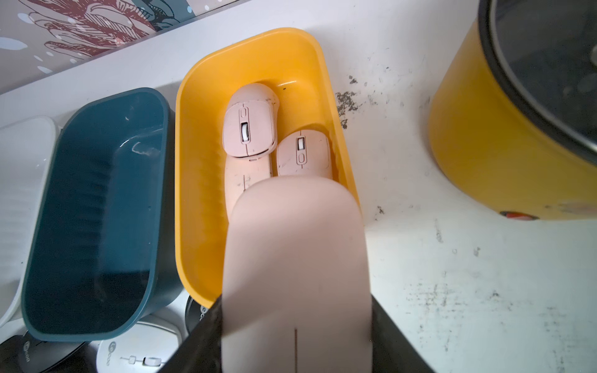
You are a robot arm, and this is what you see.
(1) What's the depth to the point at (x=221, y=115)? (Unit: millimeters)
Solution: 282 millimeters, roughly.
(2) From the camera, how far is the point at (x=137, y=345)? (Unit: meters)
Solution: It's 0.21 meters away.
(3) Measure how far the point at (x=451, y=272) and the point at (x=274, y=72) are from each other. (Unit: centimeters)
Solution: Somewhere around 27 centimeters.
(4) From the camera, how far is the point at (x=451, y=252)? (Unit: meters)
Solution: About 0.19 meters.
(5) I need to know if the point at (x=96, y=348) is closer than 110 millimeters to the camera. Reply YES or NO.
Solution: NO
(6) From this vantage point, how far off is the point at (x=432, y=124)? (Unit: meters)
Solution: I'd estimate 0.20 meters.
